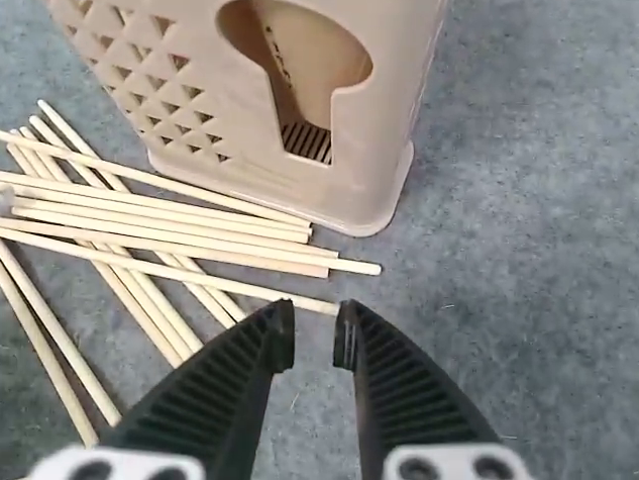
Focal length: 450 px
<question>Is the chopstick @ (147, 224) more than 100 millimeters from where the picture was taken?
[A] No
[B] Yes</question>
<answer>[B] Yes</answer>
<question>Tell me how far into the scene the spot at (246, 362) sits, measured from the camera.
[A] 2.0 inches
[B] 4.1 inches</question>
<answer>[B] 4.1 inches</answer>
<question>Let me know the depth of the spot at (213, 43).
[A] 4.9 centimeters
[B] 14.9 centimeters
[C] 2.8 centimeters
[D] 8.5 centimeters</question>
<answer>[B] 14.9 centimeters</answer>
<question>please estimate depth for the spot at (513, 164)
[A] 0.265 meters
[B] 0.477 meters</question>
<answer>[A] 0.265 meters</answer>
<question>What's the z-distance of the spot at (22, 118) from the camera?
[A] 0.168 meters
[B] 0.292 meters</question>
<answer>[B] 0.292 meters</answer>
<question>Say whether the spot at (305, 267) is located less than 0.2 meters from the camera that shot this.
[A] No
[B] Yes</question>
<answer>[A] No</answer>
